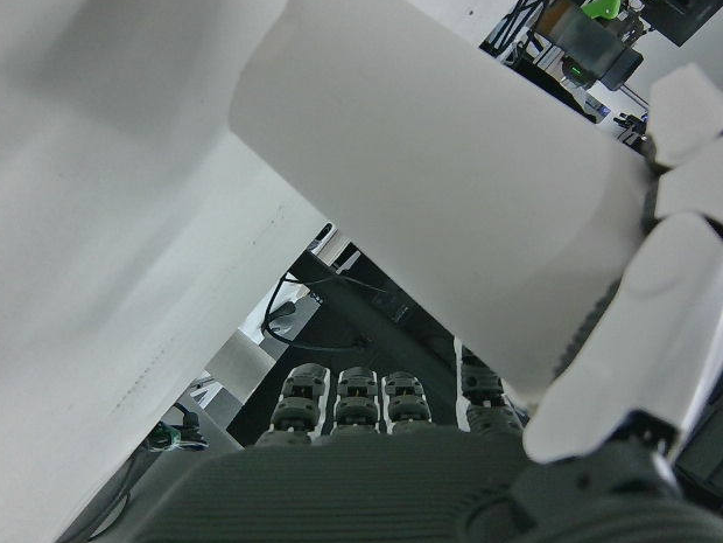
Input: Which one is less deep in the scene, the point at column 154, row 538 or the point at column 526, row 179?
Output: The point at column 154, row 538.
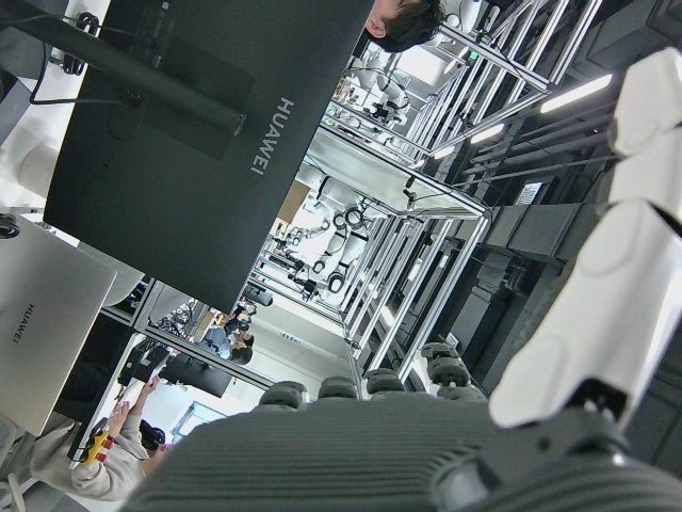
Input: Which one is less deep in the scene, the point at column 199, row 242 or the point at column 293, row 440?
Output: The point at column 293, row 440.
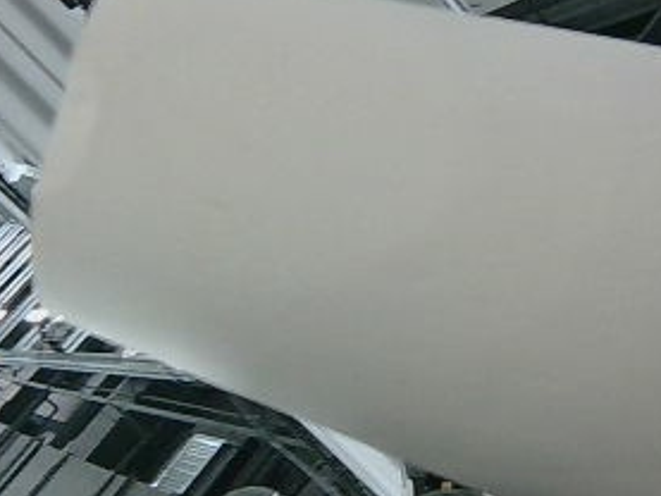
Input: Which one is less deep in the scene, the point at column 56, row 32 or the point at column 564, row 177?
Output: The point at column 564, row 177.
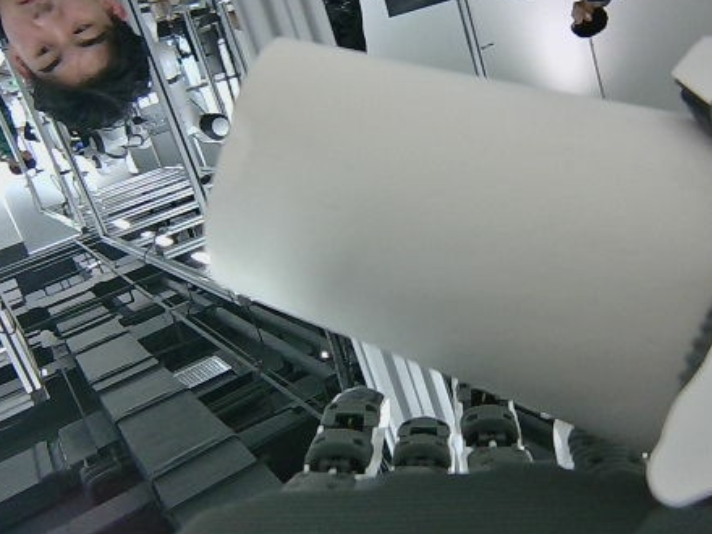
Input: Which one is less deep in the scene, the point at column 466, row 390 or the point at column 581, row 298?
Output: The point at column 581, row 298.
